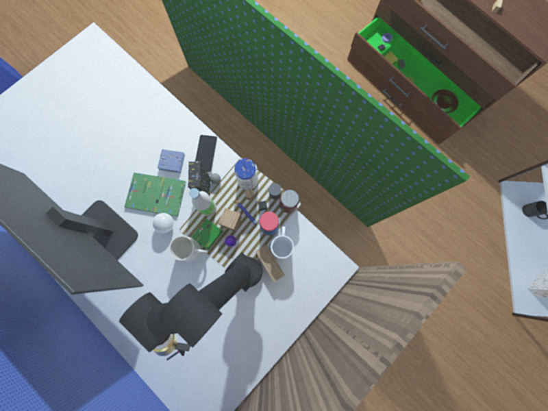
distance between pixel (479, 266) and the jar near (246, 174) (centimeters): 152.0
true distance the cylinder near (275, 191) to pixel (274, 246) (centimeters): 20.1
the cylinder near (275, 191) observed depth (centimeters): 111.3
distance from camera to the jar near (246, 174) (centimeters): 104.2
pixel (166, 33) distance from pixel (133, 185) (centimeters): 140.9
